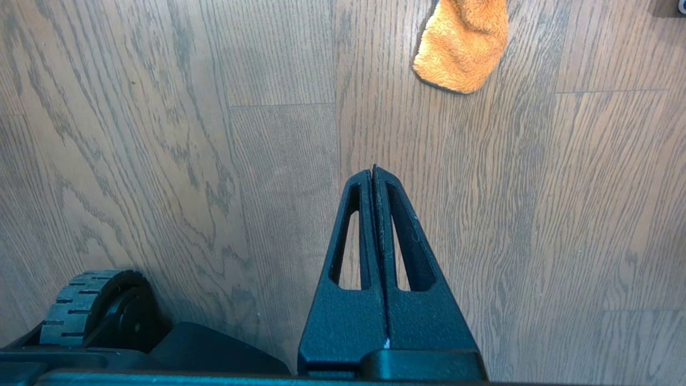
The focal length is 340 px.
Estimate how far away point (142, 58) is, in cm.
38.8
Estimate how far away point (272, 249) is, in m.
0.47
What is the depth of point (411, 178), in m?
0.43
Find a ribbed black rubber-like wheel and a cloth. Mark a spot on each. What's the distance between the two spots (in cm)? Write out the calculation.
Ribbed black rubber-like wheel: at (84, 299), depth: about 39.3 cm
Cloth: at (463, 44), depth: about 34.8 cm
Gap in the image plane: about 50.4 cm
Depth gap = 39.3 - 34.8 = 4.5 cm
Straight-line distance = sqrt(gap in the image plane^2 + depth gap^2) = sqrt(50.4^2 + 4.5^2) = 50.6 cm
